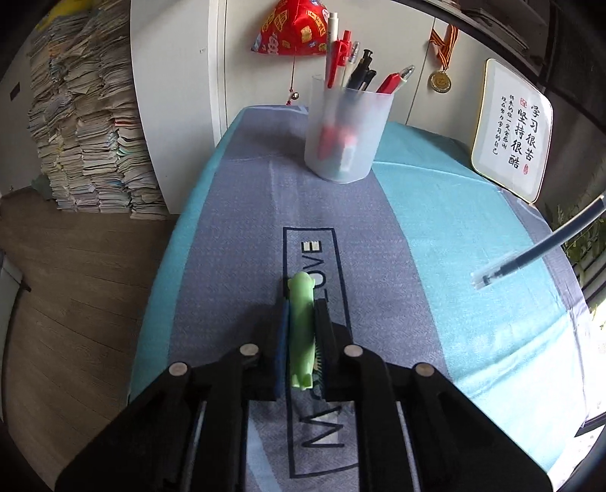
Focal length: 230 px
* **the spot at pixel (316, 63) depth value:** 445 mm
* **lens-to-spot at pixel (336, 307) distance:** 137 mm
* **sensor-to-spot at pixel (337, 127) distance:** 177 mm
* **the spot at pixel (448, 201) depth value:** 230 mm
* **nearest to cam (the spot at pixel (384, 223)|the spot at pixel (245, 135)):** the spot at pixel (384, 223)
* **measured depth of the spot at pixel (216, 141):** 574 mm
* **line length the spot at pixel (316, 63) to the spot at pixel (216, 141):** 348 mm
